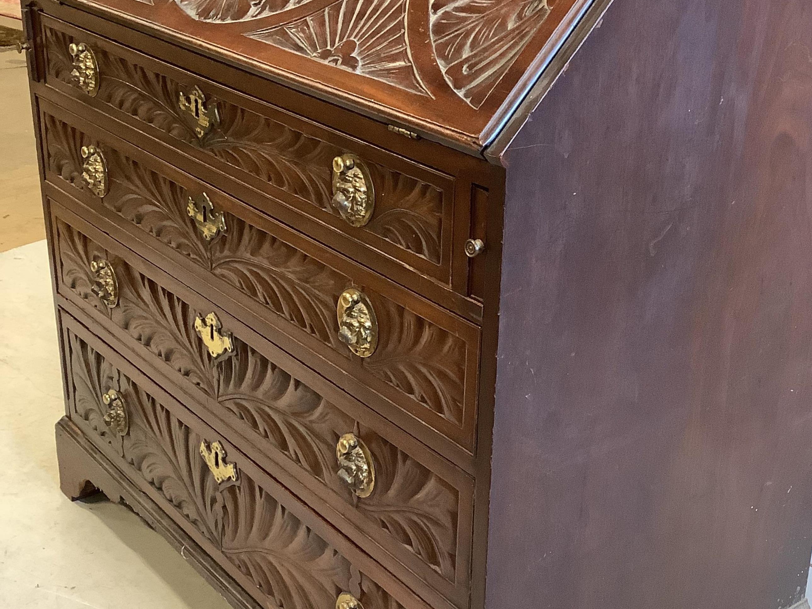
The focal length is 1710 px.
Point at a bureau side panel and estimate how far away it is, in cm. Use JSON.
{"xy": [693, 270], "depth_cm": 159.4}
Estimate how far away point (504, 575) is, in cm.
155.9
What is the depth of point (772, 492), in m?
1.83
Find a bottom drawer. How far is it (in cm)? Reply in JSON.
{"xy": [279, 556], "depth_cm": 185.2}
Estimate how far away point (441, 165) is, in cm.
145.1
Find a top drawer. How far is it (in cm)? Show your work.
Position in the image: (266, 150)
Edge pixels: (42, 37), (452, 243)
Size in the image = sqrt((452 - 42)^2 + (243 - 37)^2) = 459 px
True size: about 44.2 cm
Distance from the camera = focal length * true size / size in the image = 1710 * 44.2 / 459 = 164.7 cm
